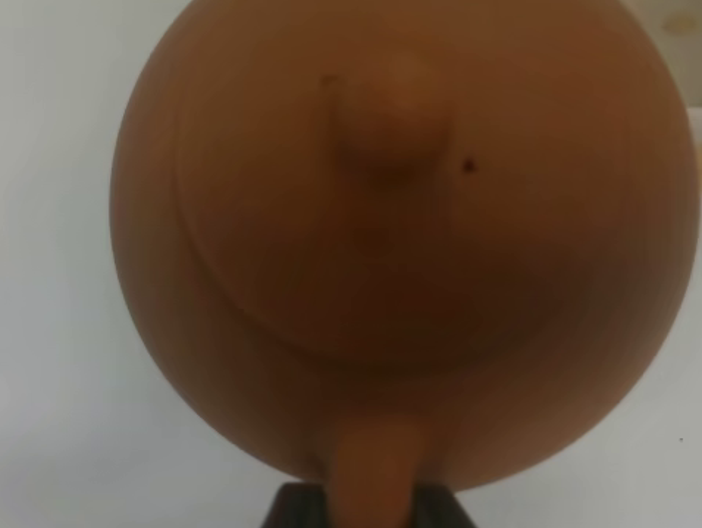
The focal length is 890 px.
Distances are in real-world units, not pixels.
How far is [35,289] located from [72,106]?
52mm

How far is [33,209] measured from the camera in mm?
252

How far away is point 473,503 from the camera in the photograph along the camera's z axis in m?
0.231

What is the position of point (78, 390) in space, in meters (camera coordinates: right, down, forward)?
(-0.077, 0.036, 0.252)

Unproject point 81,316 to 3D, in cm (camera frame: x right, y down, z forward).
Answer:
(-7.6, 1.5, 25.1)

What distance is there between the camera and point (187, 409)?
24.6 centimetres

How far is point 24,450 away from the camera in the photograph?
0.255 m

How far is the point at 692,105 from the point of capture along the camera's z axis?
219 mm

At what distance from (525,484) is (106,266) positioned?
0.127 metres

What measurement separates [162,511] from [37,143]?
0.109m

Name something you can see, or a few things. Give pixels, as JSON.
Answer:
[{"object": "teapot", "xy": [406, 213]}]

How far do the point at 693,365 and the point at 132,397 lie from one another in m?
0.147

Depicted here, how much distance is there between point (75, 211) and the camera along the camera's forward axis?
250 millimetres

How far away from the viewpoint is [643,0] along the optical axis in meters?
0.221

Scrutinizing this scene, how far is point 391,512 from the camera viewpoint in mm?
99
